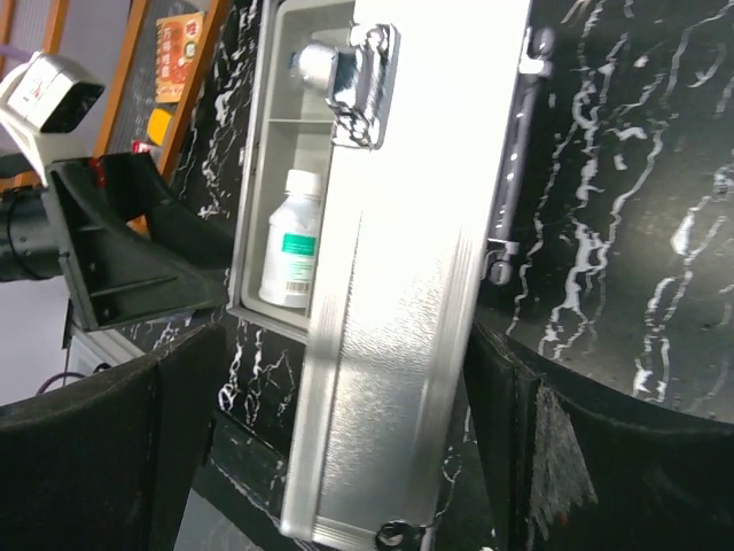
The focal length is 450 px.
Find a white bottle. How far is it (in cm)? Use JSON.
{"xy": [289, 266], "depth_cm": 32.6}
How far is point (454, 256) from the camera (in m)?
0.12
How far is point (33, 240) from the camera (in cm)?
28.8
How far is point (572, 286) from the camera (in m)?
0.33
